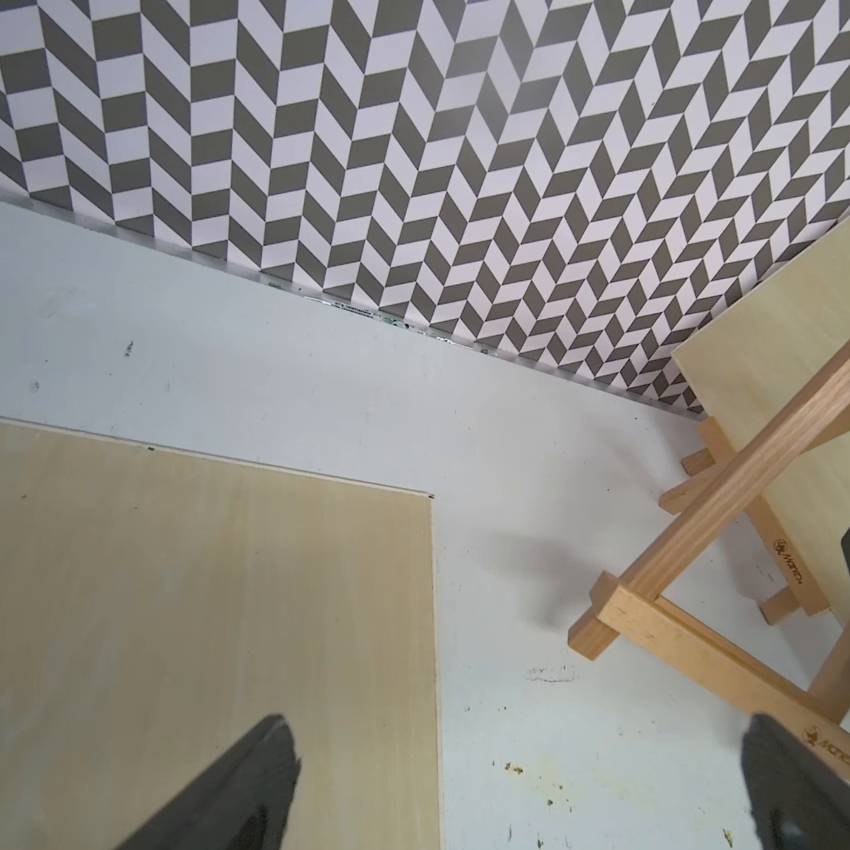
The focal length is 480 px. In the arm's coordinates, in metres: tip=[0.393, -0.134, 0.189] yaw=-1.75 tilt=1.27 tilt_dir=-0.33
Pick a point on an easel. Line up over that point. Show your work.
Easel: at (753, 479)
Where the gripper would land: (306, 837)
Offset right in the image ≈ 0.177 m
Offset up in the image ≈ 0.138 m
Image right, in the arm's axes = (cos(yaw), sin(yaw)) = (cos(-1.75), sin(-1.75)) = (-0.178, -0.984)
Image up, in the arm's axes = (-sin(yaw), cos(yaw)) = (0.984, -0.178)
Move = offset right * image right + offset up * image up = 0.177 * (-0.178, -0.984) + 0.138 * (0.984, -0.178) = (0.104, -0.199) m
Goal = tip + move = (0.393, -0.134) + (0.104, -0.199) = (0.497, -0.333) m
Distance to move = sqrt(0.104^2 + (-0.199)^2) = 0.225 m
Lined up to begin with (within 0.02 m)? 0.225 >= 0.02, so no
